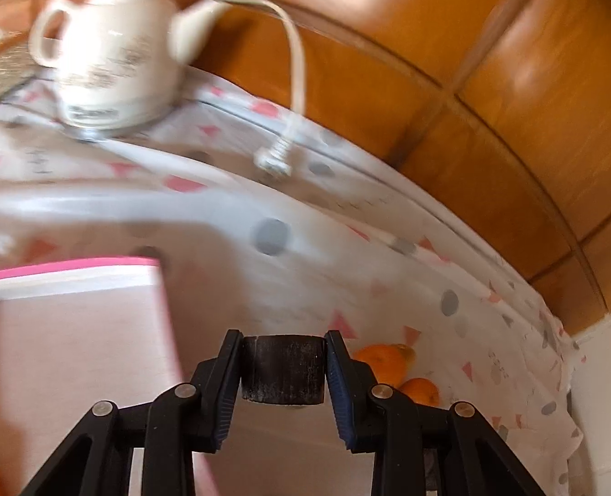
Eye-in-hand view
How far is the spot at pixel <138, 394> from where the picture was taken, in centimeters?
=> 12.5 centimeters
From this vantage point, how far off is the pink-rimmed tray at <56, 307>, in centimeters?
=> 12.5 centimeters
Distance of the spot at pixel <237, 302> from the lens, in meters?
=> 0.189 meters
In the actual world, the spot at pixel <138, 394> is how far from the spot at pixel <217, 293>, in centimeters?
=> 8.8 centimeters
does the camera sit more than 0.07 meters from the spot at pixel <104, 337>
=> yes
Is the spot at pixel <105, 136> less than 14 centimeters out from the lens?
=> no
